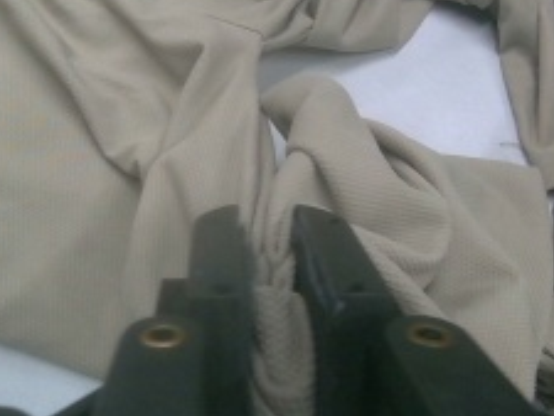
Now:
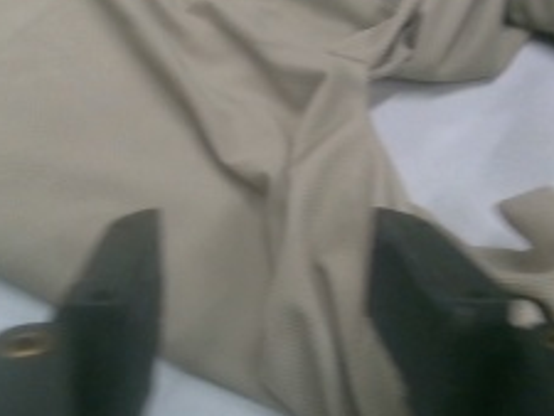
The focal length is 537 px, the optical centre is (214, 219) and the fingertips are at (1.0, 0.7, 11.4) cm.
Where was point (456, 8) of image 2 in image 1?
out of view
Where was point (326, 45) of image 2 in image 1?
[221, 15]
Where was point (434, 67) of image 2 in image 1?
[337, 36]
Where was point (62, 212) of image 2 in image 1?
out of view
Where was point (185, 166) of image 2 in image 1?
[70, 157]
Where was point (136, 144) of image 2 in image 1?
[17, 137]
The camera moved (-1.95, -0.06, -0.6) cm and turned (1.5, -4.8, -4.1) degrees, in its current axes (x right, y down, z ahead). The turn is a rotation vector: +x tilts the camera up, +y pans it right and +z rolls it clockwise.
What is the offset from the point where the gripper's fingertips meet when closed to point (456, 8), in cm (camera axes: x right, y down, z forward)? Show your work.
In image 1: out of view, so can't triangulate
Depth: about 23.1 cm
Right of the camera: about 10.5 cm
Down from the camera: about -9.2 cm
From the fingertips = (right, down, depth) - fingertips = (10.5, -9.2, 23.1) - (1.0, 0.7, 11.4) = (9.5, -9.9, 11.7) cm
Is that point where the fingertips would close? no
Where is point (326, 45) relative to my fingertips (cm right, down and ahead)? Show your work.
In image 1: (221, 15)
Lens distortion: small
With the camera's turn undone = (221, 15) rotated by (-1.5, 4.8, 4.1) degrees = (280, 32)
Parallax in x = 280 - 326 = -46 px
Pixels from centre = 280 - 214 = 66 px
Depth = (focal length * move right - pixels from centre * move ahead) / parallax = (537 * (-1.95) - 66 * (-0.6)) / (-46) = (-1047.15 - (-39.6)) / (-46) = -1007.55 / (-46) = 21.9 cm
Right of the camera = (x - centre x) * depth / focal length = (326 - 214) * 21.9 / 537 = 4.6 cm
Down from the camera = (y - centre y) * depth / focal length = (45 - 219) * 21.9 / 537 = -7.1 cm
From the fingertips = (right, down, depth) - fingertips = (4.6, -7.1, 21.9) - (1.0, 0.7, 11.4) = (3.6, -7.8, 10.5) cm
Is that point where the fingertips would close? no
